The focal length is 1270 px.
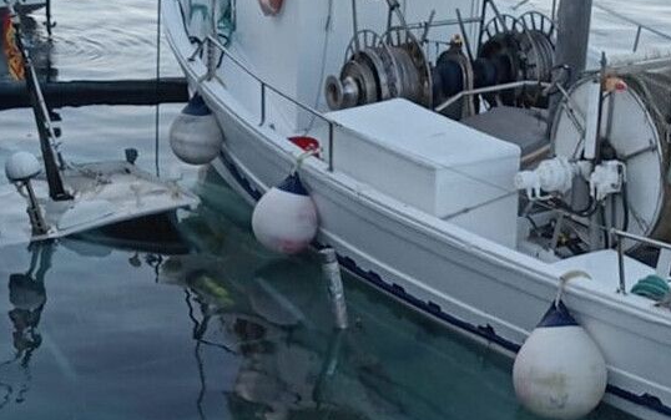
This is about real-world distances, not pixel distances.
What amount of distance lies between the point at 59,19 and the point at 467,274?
11.7 m

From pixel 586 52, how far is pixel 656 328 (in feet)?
9.19

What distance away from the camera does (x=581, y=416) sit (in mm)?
8193

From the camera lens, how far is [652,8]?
2257 centimetres

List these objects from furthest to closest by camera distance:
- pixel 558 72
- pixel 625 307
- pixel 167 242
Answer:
pixel 167 242 > pixel 558 72 > pixel 625 307

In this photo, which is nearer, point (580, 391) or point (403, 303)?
point (580, 391)

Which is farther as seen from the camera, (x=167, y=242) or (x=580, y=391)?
(x=167, y=242)

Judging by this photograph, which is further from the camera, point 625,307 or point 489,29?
point 489,29

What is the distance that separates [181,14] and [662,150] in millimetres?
6772

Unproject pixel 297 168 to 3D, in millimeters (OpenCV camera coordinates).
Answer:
(-306, -333, 10319)

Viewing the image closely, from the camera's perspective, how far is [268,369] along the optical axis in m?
9.18

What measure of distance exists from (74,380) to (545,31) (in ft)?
17.0

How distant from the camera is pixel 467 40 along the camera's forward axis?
1128 cm

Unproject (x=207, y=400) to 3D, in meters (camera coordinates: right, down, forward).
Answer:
(-0.86, 1.29, 8.62)

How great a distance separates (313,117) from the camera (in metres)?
11.1

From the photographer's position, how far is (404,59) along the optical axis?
34.1 feet

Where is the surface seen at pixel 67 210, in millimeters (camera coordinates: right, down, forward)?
(-2323, 1, 11116)

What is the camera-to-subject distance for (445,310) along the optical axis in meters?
9.39

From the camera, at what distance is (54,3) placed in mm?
20005

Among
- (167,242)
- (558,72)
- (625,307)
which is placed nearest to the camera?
(625,307)

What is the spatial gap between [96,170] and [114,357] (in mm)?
3337

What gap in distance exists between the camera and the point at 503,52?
10.9 meters

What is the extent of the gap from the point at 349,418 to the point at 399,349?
1065mm
